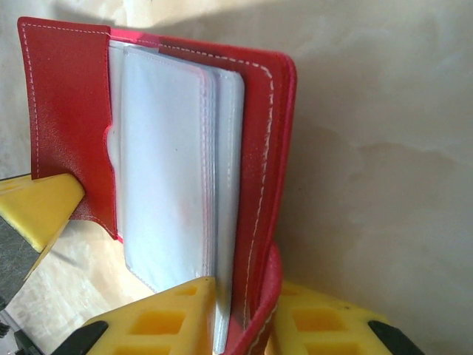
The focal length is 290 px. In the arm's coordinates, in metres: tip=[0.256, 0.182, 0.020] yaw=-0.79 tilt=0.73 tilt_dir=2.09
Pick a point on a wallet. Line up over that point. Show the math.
Wallet: at (128, 105)
Where the gripper would land: (238, 290)
Error right in the picture: about -0.049 m
Error up in the picture: about 0.057 m
Picture right, in the arm's axes = (cos(yaw), sin(yaw)) = (cos(-0.79), sin(-0.79)) = (0.704, -0.710)
Picture up, in the arm's axes = (-sin(yaw), cos(yaw)) = (0.710, 0.704)
Move = error right * picture right + error up * picture up = -0.049 * (0.704, -0.710) + 0.057 * (0.710, 0.704) = (0.006, 0.075) m
Goal = tip + move = (0.256, 0.182) + (0.006, 0.075) = (0.262, 0.257) m
Length of the move = sqrt(0.006^2 + 0.075^2) = 0.075 m
Lined up to begin with (within 0.02 m)? 0.075 >= 0.02, so no
